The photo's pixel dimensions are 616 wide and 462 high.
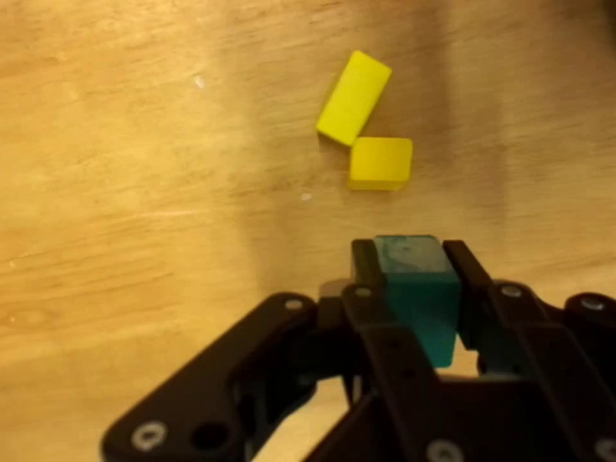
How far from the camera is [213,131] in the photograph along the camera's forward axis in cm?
23.7

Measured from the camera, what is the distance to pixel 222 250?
0.858 ft

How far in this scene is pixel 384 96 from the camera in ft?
0.75

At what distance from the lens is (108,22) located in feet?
0.72

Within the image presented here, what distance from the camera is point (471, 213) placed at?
0.25 m

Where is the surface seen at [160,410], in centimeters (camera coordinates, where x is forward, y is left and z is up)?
(8.5, 2.6, -3.2)

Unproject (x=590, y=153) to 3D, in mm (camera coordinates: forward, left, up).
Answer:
(237, -146, 40)

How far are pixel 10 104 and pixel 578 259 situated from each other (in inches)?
12.07

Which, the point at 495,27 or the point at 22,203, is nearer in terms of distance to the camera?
the point at 495,27

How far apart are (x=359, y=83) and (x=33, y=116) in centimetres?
15.9

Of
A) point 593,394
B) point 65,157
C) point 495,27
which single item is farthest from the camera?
point 65,157

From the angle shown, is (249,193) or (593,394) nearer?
(593,394)

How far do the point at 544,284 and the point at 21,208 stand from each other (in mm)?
290

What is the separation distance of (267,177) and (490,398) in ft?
0.58

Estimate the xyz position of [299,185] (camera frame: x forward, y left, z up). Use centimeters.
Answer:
(24.7, 0.4, 2.4)

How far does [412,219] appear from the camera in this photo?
0.828ft

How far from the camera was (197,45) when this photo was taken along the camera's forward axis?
8.74 inches

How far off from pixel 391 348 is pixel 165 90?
0.18 metres

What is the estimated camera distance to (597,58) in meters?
0.22

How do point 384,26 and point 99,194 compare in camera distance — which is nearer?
point 384,26

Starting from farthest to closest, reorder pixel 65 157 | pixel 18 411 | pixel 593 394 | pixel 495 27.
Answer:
pixel 18 411
pixel 65 157
pixel 495 27
pixel 593 394

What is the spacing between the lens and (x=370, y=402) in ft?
0.28
